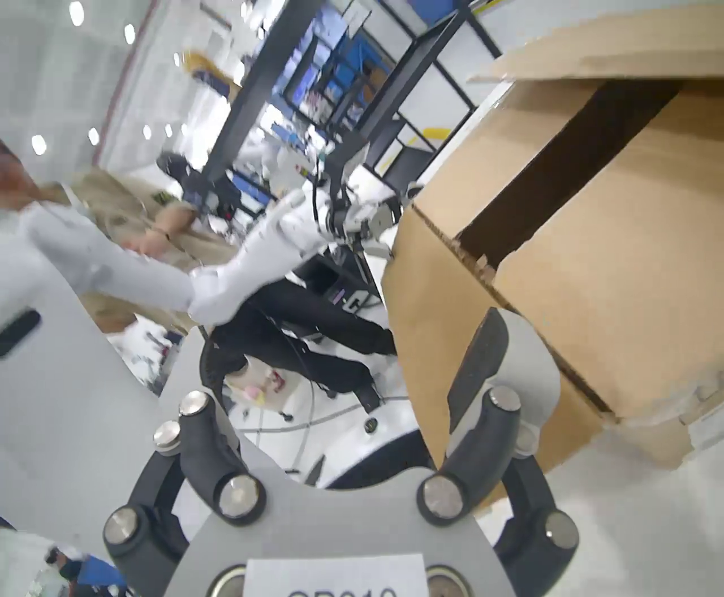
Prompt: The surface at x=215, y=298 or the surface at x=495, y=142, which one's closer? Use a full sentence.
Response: Of the surface at x=495, y=142 and the surface at x=215, y=298, the one in front from the camera's view is the surface at x=495, y=142.

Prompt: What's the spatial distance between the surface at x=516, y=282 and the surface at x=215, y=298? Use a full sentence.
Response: Going straight from the surface at x=516, y=282 to the surface at x=215, y=298 covers 60.6 cm.

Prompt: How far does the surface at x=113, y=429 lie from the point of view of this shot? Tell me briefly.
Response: The depth of the surface at x=113, y=429 is 33.3 cm.

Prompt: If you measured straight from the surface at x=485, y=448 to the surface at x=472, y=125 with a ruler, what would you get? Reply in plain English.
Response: Straight-line distance, the surface at x=485, y=448 to the surface at x=472, y=125: 75.8 cm.

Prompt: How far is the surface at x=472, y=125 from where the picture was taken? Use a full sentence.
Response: The surface at x=472, y=125 has a depth from the camera of 62.3 cm.

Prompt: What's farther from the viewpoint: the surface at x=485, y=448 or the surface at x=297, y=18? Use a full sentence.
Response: Of the surface at x=485, y=448 and the surface at x=297, y=18, the one with the larger depth is the surface at x=297, y=18.

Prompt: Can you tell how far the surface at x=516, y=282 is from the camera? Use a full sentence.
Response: The distance between the lens and the surface at x=516, y=282 is 16.7 cm.

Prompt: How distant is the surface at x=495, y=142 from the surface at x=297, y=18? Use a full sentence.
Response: The distance from the surface at x=297, y=18 to the surface at x=495, y=142 is 78.1 cm.

